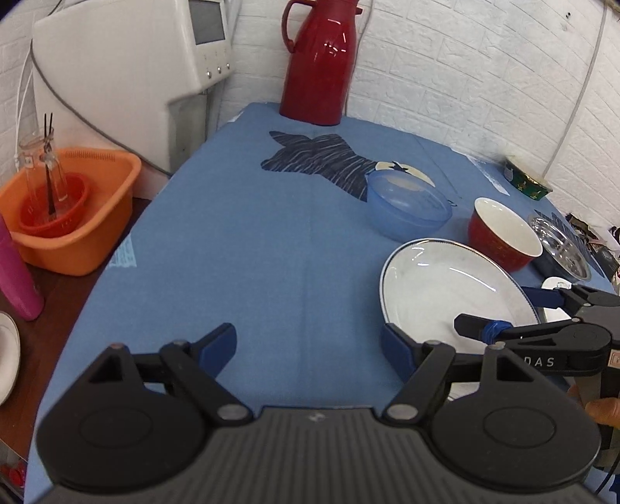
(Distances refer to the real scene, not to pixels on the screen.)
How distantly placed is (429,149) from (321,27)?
0.356m

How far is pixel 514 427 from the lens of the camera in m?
0.046

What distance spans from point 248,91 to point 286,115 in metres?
0.157

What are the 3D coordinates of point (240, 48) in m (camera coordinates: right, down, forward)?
(-0.182, -0.478, 0.514)

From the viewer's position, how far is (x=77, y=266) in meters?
0.334

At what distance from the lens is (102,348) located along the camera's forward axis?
15.1 cm

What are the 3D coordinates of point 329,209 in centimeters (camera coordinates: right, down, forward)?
(1.0, -5.4, 32.0)

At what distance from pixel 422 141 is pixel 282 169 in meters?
0.434

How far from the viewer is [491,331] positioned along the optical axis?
0.567ft

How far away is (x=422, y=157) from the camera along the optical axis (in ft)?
1.752

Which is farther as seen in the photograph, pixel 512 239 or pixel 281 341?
pixel 512 239

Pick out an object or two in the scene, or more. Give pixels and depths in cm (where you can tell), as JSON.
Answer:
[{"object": "white water dispenser", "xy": [128, 69]}, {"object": "pink bottle", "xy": [15, 275]}, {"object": "orange basin", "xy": [71, 252], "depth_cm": 30.4}, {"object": "red thermos", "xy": [317, 62], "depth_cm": 46.0}]

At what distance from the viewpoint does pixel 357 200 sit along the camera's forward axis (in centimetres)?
34.8

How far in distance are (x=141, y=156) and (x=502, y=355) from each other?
608 mm

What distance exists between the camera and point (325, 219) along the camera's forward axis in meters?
0.305

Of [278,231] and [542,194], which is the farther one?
[542,194]

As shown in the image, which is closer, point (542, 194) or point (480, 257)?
point (480, 257)

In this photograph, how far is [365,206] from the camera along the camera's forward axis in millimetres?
342
